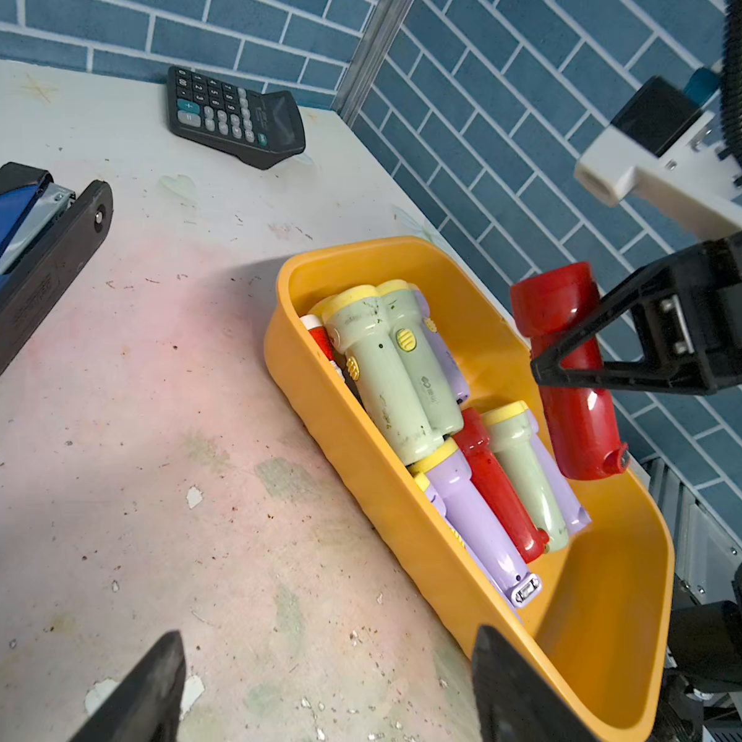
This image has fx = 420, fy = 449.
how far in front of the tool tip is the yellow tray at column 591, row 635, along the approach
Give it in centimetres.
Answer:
The yellow tray at column 591, row 635: 14.4 cm.
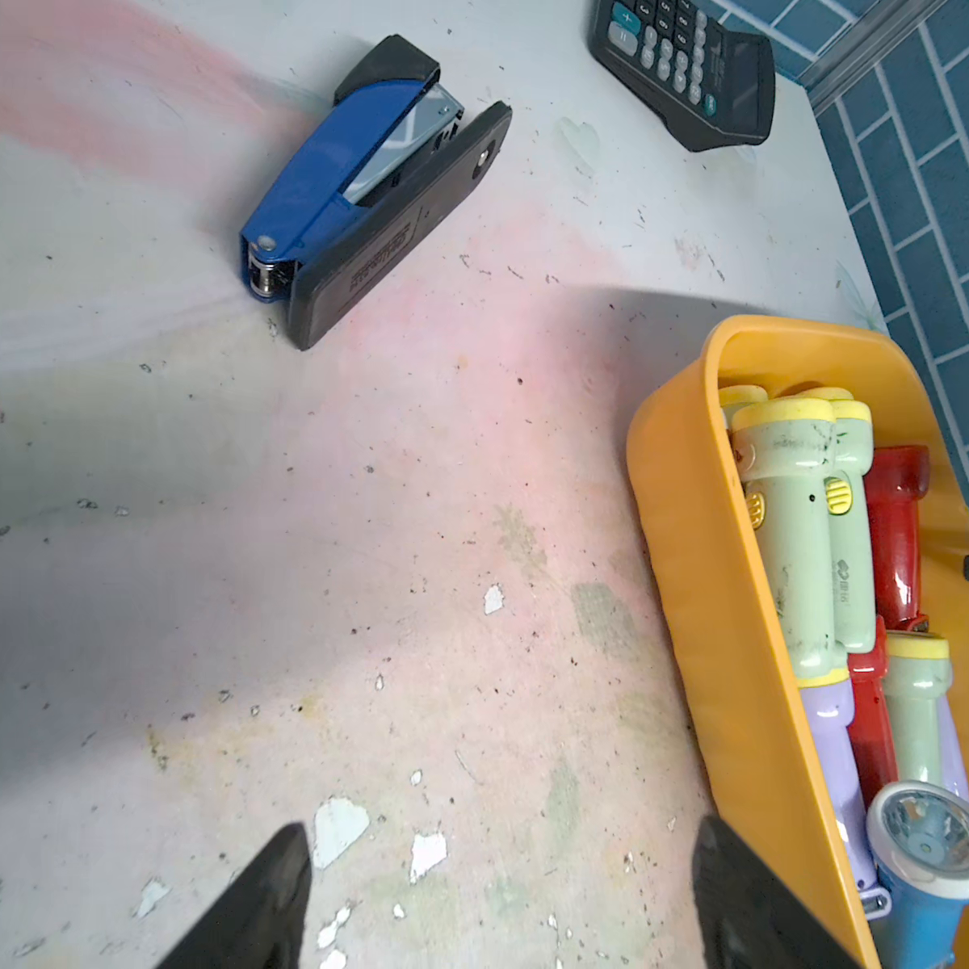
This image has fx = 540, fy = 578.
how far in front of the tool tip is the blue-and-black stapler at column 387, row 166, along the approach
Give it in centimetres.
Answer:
The blue-and-black stapler at column 387, row 166: 20.1 cm.
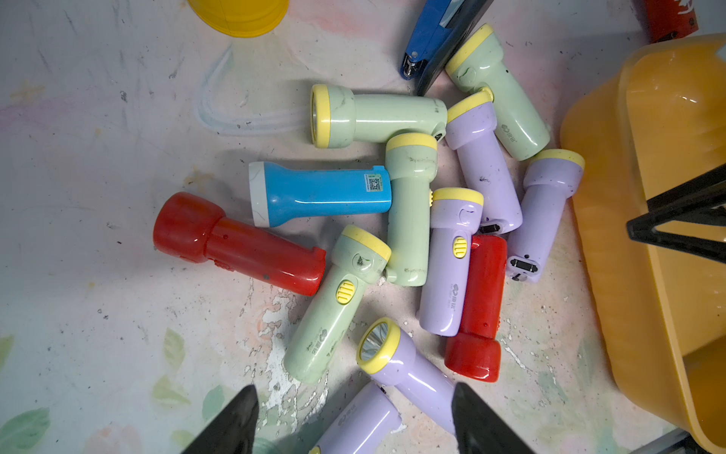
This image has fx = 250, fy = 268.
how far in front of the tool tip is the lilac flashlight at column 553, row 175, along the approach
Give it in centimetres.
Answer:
The lilac flashlight at column 553, row 175: 18.1 cm.
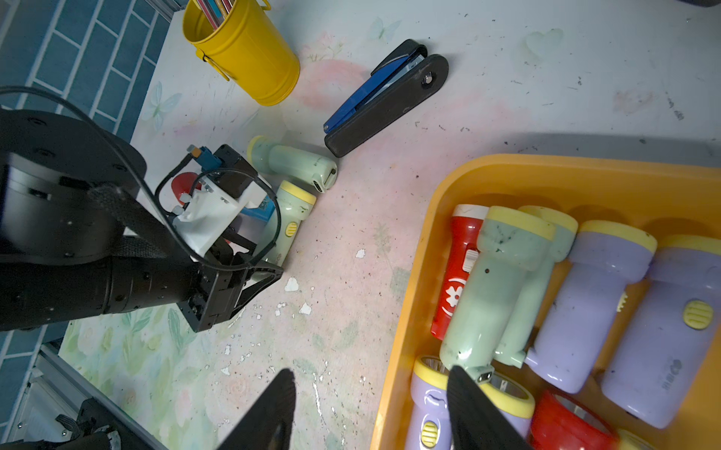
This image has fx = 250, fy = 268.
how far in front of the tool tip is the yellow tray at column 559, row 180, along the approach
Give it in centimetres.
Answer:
The yellow tray at column 559, row 180: 13.2 cm.
